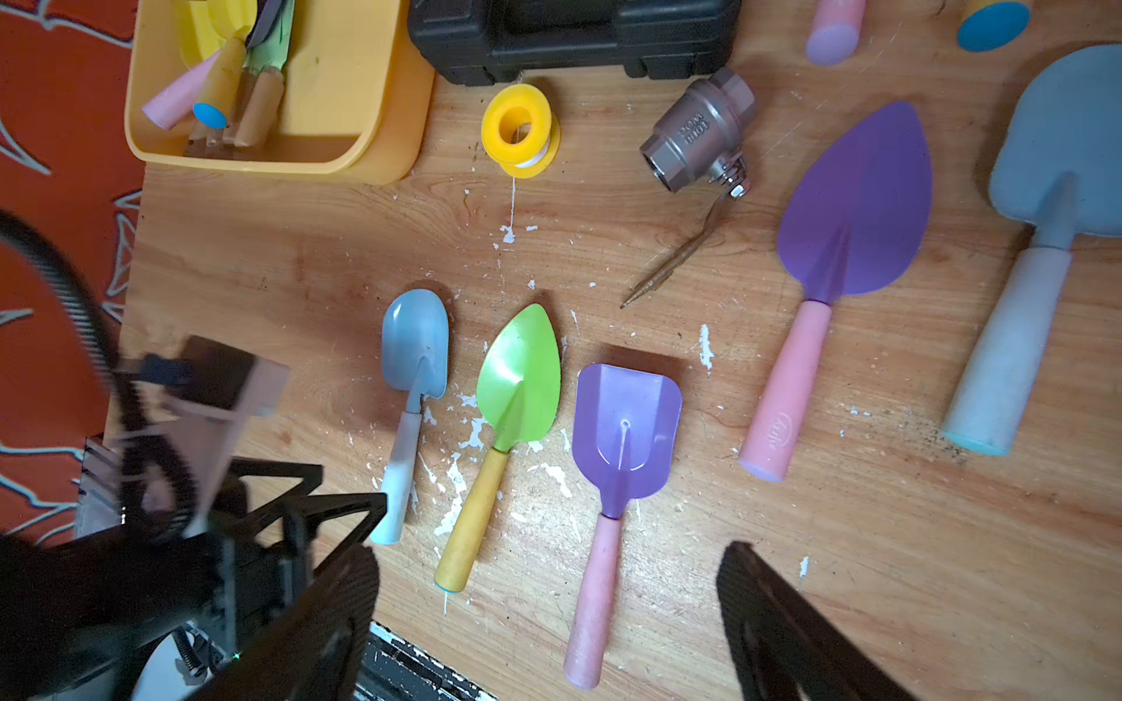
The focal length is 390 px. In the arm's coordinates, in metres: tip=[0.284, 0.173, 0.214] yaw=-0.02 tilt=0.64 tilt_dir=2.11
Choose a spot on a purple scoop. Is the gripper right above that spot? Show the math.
Purple scoop: at (629, 402)
Where the gripper would land: (651, 440)
Gap right in the picture: about -0.014 m
Gap up in the picture: about 0.024 m
Picture right, in the arm's axes = (cos(yaw), sin(yaw)) = (cos(-0.02), sin(-0.02)) = (1.000, -0.020)
Picture up, in the arm's axes = (-sin(yaw), cos(yaw)) = (0.020, 1.000)
Move = gap right * picture right + gap up * picture up = -0.014 * (1.000, -0.020) + 0.024 * (0.020, 1.000) = (-0.014, 0.024) m
New position = tip + move = (0.284, 0.173) + (-0.014, 0.024) = (0.270, 0.197) m
Distance to move = sqrt((-0.014)^2 + 0.024^2) = 0.028 m
Lined up (within 0.02 m)? 0.028 >= 0.02, so no
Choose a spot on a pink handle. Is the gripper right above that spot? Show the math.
Pink handle: at (777, 422)
Where the gripper would land: (651, 440)
Gap right in the picture: about 0.074 m
Gap up in the picture: about 0.017 m
Picture right, in the arm's axes = (cos(yaw), sin(yaw)) = (cos(-0.02), sin(-0.02)) = (1.000, -0.020)
Picture up, in the arm's axes = (-sin(yaw), cos(yaw)) = (0.020, 1.000)
Move = gap right * picture right + gap up * picture up = 0.074 * (1.000, -0.020) + 0.017 * (0.020, 1.000) = (0.074, 0.016) m
New position = tip + move = (0.284, 0.173) + (0.074, 0.016) = (0.358, 0.189) m
Distance to move = sqrt(0.074^2 + 0.016^2) = 0.076 m
Lined up (within 0.02 m)? 0.076 >= 0.02, so no
